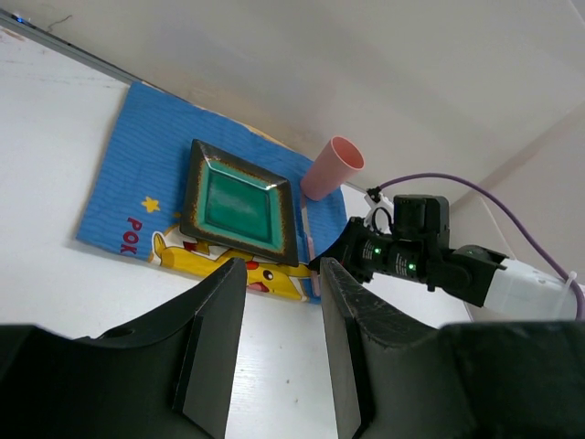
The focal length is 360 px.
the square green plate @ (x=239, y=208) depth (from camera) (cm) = 61.0
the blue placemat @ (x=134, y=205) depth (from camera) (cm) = 49.7
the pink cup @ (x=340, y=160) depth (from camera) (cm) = 67.4
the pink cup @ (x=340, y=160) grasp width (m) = 0.073
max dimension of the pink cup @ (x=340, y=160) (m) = 0.143
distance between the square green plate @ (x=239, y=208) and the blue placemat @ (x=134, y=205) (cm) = 17.1
